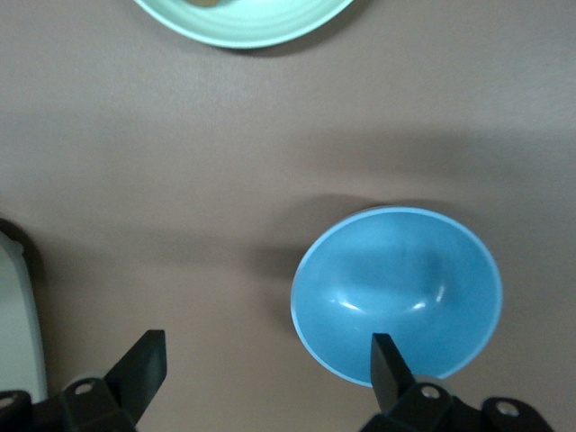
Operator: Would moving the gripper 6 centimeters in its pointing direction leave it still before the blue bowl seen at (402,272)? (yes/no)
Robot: Yes.
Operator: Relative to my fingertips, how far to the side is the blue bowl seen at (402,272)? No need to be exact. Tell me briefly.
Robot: Maybe 10 centimeters to the right.
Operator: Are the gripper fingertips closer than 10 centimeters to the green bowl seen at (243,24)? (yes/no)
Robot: No.
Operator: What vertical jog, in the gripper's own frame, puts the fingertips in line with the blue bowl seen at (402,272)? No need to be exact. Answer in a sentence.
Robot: The blue bowl seen at (402,272) is 1 centimeter up.
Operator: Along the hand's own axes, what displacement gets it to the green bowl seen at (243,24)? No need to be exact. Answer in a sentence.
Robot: The hand-frame displacement from the fingertips to the green bowl seen at (243,24) is 2 centimeters to the left, 19 centimeters up and 8 centimeters forward.
